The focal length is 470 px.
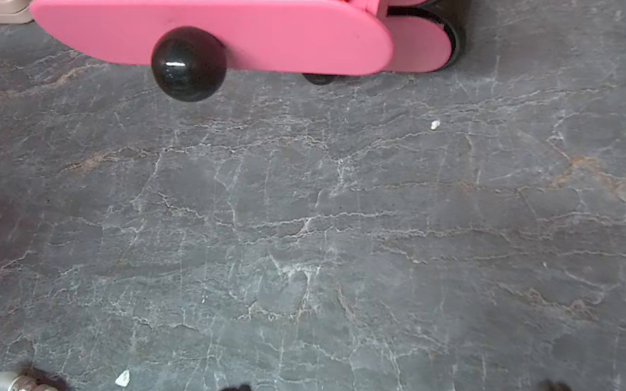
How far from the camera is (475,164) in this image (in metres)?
0.294

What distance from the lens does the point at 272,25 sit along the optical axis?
0.623 feet

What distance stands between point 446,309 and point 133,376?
18.9cm

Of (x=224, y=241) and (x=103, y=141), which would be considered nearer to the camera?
(x=224, y=241)

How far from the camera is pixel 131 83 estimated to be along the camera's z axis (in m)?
0.437

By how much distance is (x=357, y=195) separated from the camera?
31.3cm

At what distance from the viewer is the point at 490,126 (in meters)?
0.301

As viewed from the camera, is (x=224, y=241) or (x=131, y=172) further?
(x=131, y=172)

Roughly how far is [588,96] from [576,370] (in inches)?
6.33

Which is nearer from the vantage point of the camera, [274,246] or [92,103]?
[274,246]

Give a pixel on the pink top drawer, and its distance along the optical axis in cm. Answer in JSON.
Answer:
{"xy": [289, 30], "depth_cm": 19.0}

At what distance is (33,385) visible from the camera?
1.058ft

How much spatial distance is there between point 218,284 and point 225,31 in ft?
0.540

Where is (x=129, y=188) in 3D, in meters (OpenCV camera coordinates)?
(-0.134, -0.008, 0.382)

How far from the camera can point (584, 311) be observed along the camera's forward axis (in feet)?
0.780

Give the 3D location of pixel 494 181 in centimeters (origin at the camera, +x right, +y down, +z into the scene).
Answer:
(11.5, -0.9, 28.4)

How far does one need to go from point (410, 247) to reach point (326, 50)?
0.135 m

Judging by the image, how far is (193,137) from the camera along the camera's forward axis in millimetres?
384
